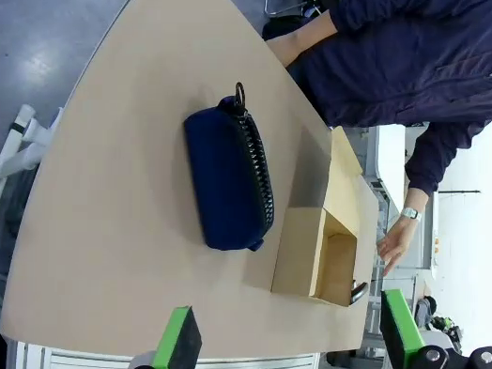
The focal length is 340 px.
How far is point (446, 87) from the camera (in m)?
0.772
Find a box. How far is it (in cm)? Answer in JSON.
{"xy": [316, 230], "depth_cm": 66.5}
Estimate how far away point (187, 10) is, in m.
0.450
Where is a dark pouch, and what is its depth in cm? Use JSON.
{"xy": [227, 158], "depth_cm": 45.4}
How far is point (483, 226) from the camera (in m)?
3.899
